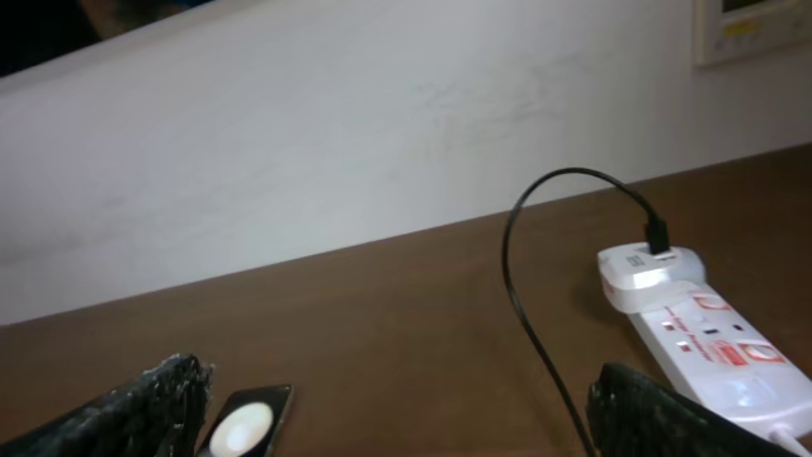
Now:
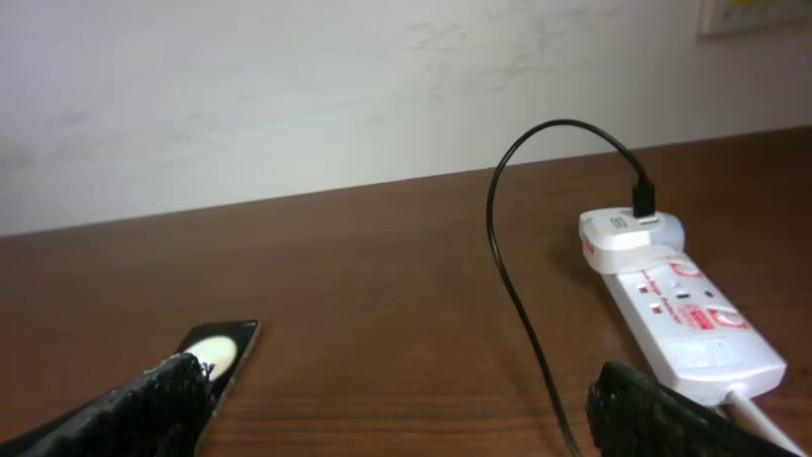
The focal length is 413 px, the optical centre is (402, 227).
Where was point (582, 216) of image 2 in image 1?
[600, 255]
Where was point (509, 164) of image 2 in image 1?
[523, 210]
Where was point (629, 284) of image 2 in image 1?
[654, 323]
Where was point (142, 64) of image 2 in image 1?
[173, 146]
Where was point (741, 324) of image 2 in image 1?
[776, 357]
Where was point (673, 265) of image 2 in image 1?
[697, 299]
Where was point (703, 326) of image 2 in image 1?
[735, 362]
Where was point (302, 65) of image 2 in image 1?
[318, 133]
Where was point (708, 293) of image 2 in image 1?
[737, 327]
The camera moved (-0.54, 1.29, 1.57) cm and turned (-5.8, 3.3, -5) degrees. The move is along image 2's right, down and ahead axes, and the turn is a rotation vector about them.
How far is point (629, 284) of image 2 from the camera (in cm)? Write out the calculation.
In image 1: (654, 323)
Lens distortion: small
With the camera's turn undone = (654, 323) rotated by (5.8, -3.3, 5) degrees = (611, 297)
Shift in x = 611 - 629 = -18 px
Pixels from centre = 611 - 402 = 209 px
Depth = (focal length * move right - pixels from centre * move ahead) / shift = (413 * (-0.54) - 209 * 1.57) / (-18) = (-223.02 - 328.13) / (-18) = -551.15 / (-18) = 30.6 cm
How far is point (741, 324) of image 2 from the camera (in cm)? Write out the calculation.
In image 1: (776, 357)
Lens distortion: small
With the camera's turn undone = (776, 357) rotated by (5.8, -3.3, 5) degrees = (715, 336)
Shift in x = 715 - 741 = -26 px
Pixels from centre = 715 - 402 = 313 px
Depth = (focal length * move right - pixels from centre * move ahead) / shift = (413 * (-0.54) - 313 * 1.57) / (-26) = (-223.02 - 491.41) / (-26) = -714.43 / (-26) = 27.5 cm
